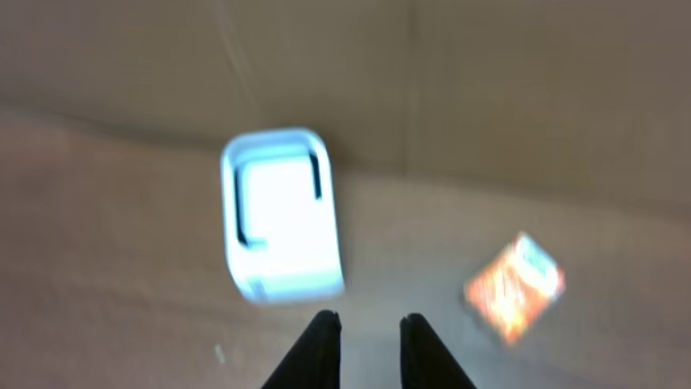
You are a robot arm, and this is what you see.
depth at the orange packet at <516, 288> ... 373mm
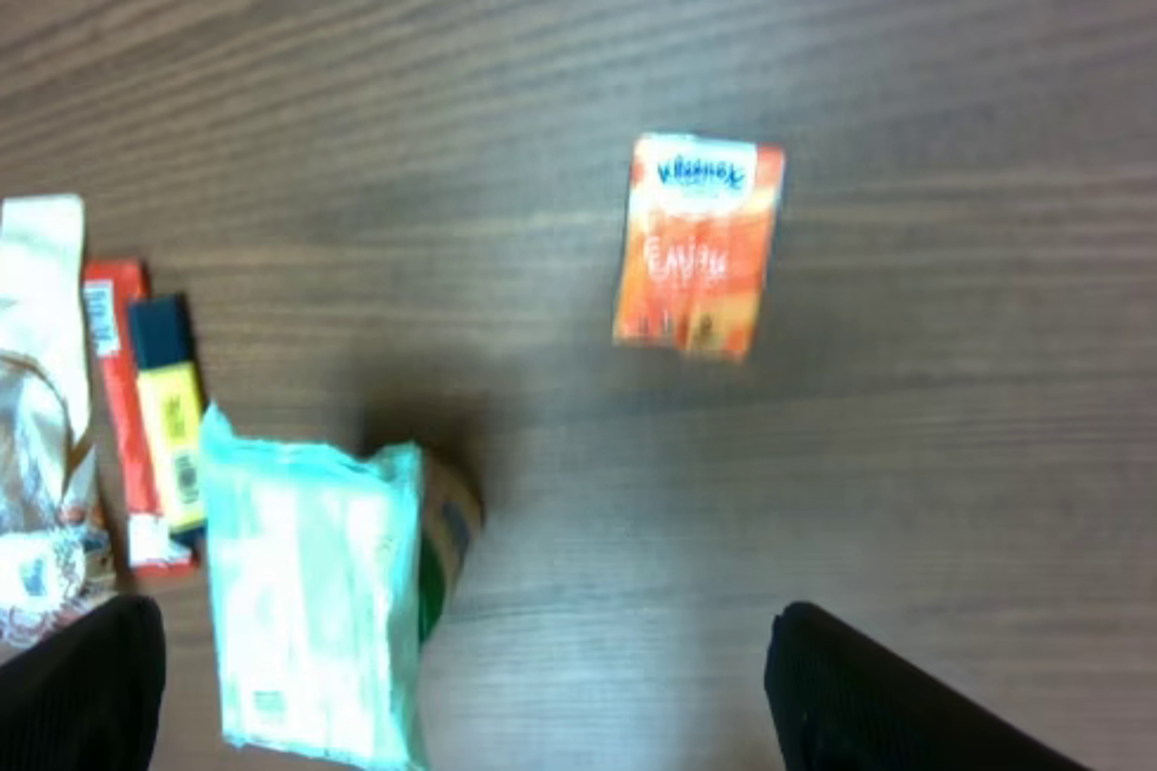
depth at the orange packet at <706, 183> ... 263mm
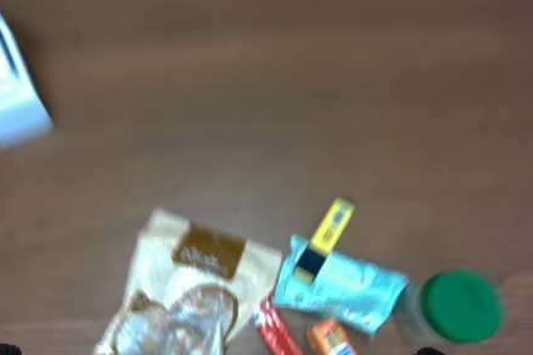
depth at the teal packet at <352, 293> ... 419mm
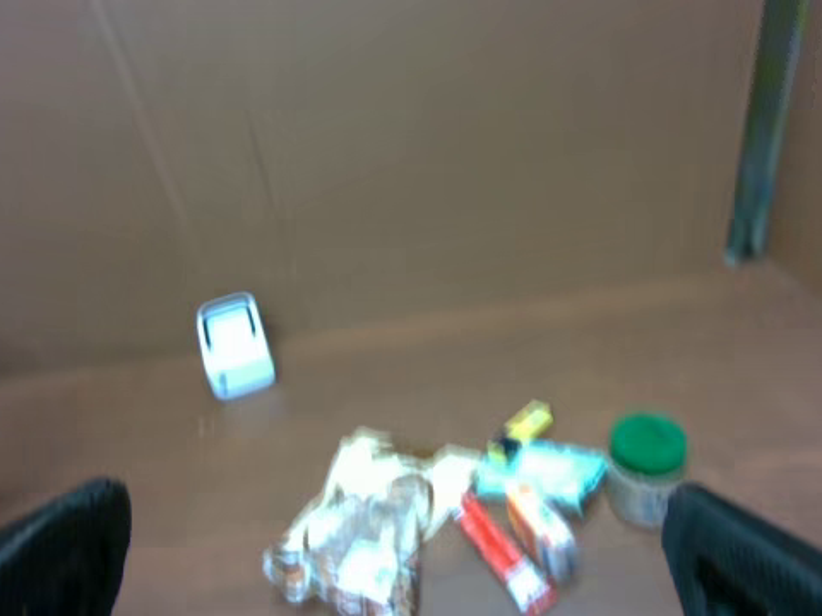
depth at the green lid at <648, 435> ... 498mm
